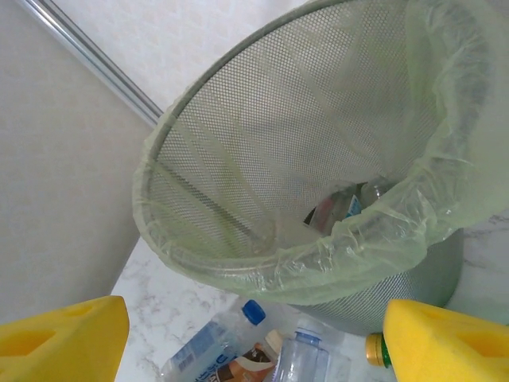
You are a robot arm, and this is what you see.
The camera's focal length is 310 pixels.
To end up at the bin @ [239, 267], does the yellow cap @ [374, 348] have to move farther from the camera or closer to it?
Closer.

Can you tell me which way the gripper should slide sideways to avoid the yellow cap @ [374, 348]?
Left.

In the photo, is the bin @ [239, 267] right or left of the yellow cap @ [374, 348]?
Left.

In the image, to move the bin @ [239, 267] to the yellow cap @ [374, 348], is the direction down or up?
Down.

